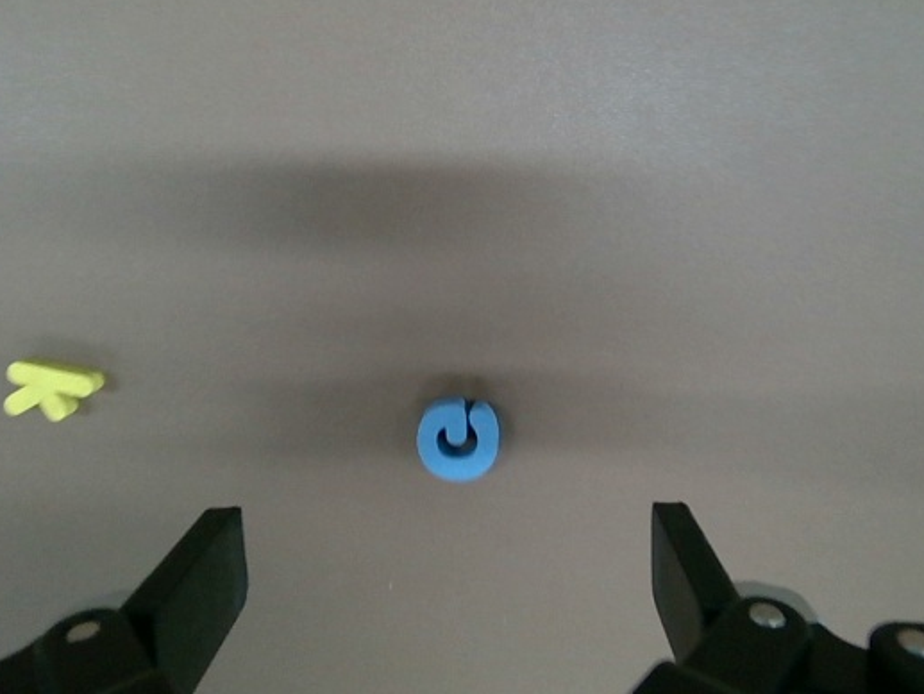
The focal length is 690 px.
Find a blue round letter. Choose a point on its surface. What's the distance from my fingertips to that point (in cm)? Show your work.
Where the fingertips would meet: pixel (447, 519), depth ≈ 16.4 cm
Blue round letter: pixel (456, 439), depth ≈ 26.5 cm
Forward = object depth - fingertip depth = 26.5 - 16.4 = 10.1 cm
Right of the fingertips ≈ -0.3 cm
Down from the fingertips ≈ 0.6 cm
Straight-line distance = sqrt(forward^2 + right^2 + down^2) = sqrt(10.1^2 + (-0.3)^2 + 0.6^2) = 10.1 cm
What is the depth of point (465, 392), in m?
0.269
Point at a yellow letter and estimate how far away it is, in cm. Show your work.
Location: (52, 390)
Opposite edges: (50, 419), (57, 365)
Size in pixels = sqrt((57 - 50)^2 + (419 - 365)^2) = 54 px
Real size ≈ 2.2 cm
Depth = focal length * real size / size in pixels = 690 * 2.2 / 54 = 28.1 cm
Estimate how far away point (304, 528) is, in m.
0.281
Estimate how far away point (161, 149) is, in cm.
25.6
